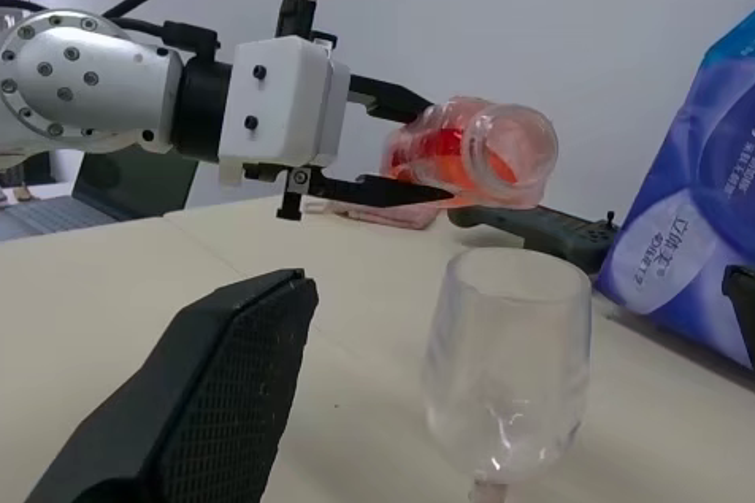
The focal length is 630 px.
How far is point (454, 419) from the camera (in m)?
0.253
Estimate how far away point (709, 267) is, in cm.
53.1
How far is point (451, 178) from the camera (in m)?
0.292
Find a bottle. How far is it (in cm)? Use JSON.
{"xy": [487, 151], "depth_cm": 26.9}
